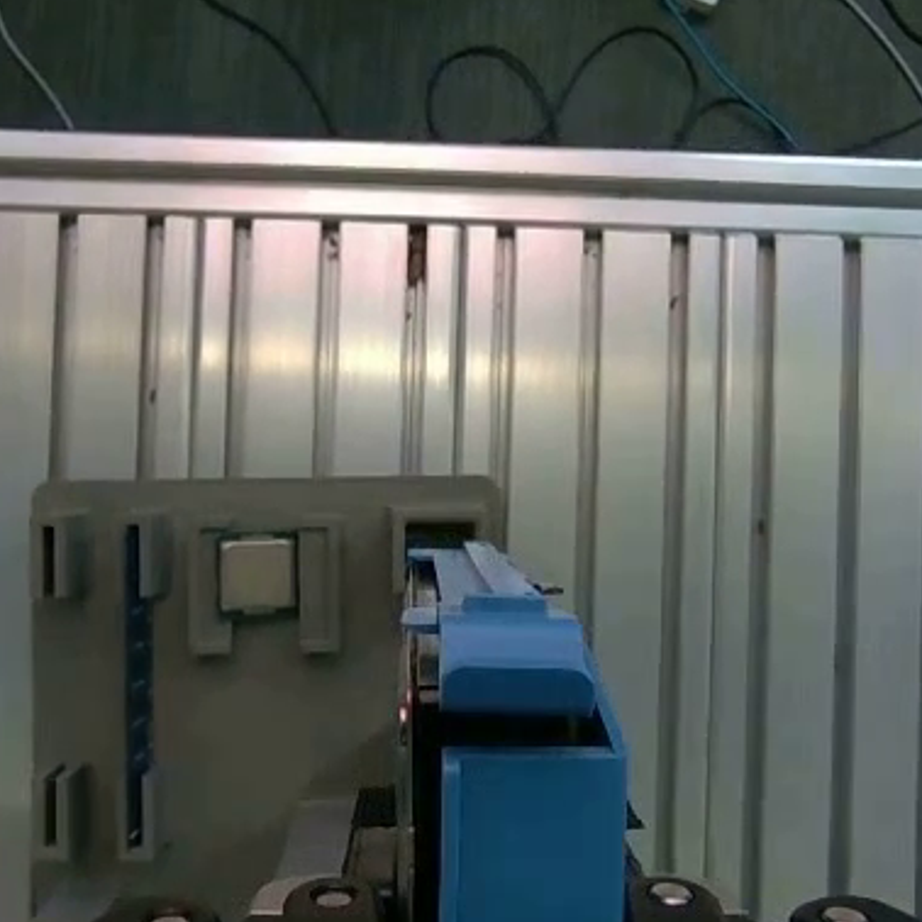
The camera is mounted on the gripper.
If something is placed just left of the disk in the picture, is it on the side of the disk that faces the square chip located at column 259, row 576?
yes
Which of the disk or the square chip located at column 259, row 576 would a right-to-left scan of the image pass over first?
the disk
